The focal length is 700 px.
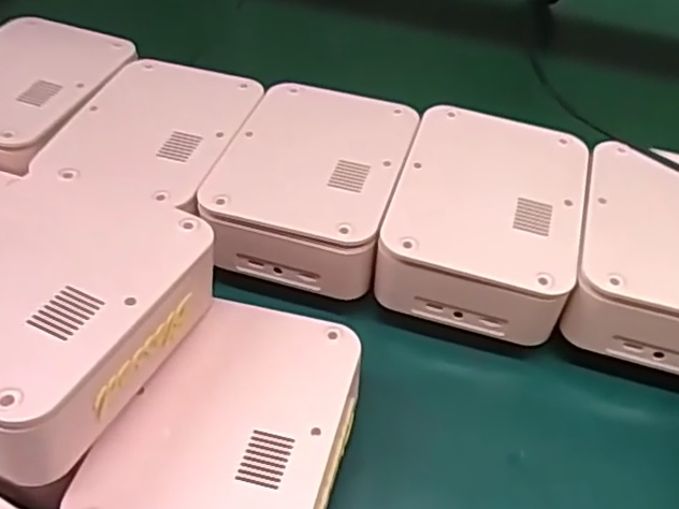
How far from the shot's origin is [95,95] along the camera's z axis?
43.6 cm

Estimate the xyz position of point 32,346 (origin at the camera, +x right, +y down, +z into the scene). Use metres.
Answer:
(-0.113, 0.034, 0.261)

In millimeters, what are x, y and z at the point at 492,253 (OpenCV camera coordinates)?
(75, 0, 344)

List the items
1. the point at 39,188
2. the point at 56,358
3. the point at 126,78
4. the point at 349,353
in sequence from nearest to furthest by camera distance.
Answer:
the point at 56,358 → the point at 349,353 → the point at 39,188 → the point at 126,78

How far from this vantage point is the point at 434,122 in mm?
409

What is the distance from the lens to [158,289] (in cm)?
29.3

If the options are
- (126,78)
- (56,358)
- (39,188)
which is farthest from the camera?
(126,78)

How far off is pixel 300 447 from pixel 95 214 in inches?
6.14

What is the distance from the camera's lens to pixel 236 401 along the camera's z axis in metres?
0.311

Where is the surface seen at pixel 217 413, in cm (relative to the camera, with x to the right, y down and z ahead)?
(-5.3, 6.9, 30.6)

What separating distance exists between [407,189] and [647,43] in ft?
1.062

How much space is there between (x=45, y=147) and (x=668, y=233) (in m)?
0.341

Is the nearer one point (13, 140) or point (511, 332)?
point (511, 332)

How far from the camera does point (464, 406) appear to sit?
365mm

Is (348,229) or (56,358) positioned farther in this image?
(348,229)

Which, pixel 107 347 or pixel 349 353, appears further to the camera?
pixel 349 353

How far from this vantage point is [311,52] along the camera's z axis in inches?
27.84

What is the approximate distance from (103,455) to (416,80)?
49.8 cm

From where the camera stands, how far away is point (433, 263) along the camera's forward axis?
343mm

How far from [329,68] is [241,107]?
30.1cm

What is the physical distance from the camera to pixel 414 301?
0.365 m

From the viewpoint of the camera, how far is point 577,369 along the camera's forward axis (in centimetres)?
37.5

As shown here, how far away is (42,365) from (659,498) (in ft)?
0.923
